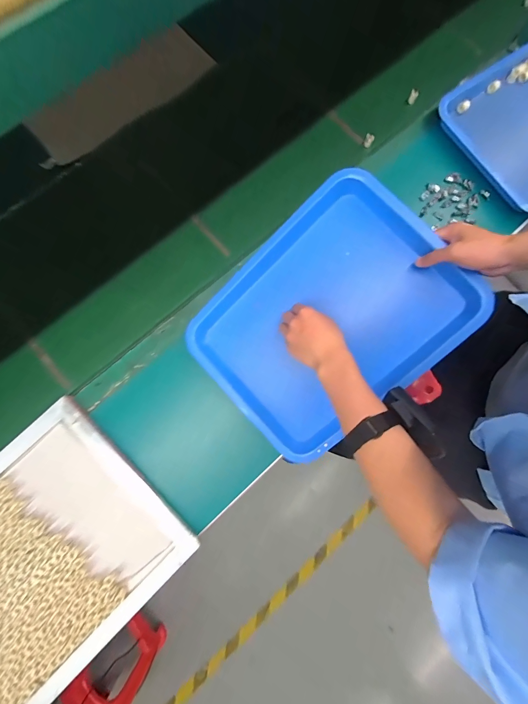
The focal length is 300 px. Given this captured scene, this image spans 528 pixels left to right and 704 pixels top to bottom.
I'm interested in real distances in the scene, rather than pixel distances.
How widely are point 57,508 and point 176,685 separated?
1374 mm

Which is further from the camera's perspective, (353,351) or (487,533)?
(353,351)

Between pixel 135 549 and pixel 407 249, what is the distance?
705mm

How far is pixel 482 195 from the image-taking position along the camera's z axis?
0.67 m

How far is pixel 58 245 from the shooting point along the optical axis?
2.294 ft

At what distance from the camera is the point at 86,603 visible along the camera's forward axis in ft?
1.64

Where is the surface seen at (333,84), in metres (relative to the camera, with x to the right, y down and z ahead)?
(0.296, -1.141, 1.261)

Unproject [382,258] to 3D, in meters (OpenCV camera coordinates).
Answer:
(0.208, -0.163, 0.518)

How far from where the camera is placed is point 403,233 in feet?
1.63

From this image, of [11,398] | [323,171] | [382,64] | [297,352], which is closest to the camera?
[297,352]

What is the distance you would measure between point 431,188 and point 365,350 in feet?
1.41

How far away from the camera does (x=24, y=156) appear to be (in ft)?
2.05

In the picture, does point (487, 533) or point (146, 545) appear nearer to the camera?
point (487, 533)

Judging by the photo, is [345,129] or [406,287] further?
[345,129]

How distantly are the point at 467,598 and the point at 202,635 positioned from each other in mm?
1799

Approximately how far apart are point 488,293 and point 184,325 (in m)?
0.52

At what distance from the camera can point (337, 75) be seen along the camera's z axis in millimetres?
1215

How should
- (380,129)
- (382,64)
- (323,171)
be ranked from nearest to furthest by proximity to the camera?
(323,171), (380,129), (382,64)

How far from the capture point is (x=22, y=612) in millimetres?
494

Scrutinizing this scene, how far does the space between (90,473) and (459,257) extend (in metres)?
0.71

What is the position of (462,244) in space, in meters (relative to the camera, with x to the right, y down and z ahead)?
(0.288, -0.156, 0.429)

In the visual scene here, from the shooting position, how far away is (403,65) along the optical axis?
0.77 meters

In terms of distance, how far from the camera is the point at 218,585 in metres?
1.64
